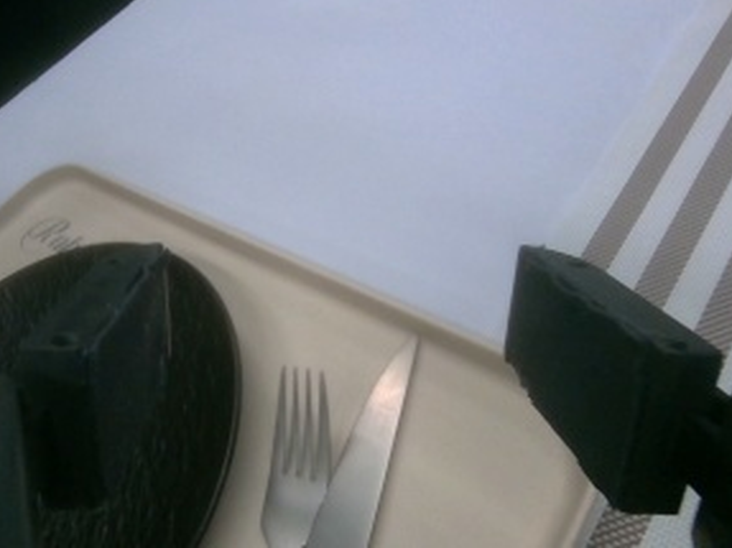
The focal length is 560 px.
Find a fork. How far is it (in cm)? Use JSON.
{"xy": [302, 465], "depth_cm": 20.8}
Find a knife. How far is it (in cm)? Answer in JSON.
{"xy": [358, 508], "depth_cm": 19.0}
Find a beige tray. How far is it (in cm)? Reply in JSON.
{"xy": [488, 488], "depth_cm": 18.3}
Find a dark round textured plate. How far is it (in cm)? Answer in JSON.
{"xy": [154, 511], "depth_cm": 20.1}
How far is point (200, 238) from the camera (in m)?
0.306
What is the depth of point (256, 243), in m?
0.280
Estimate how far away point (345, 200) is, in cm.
29.6
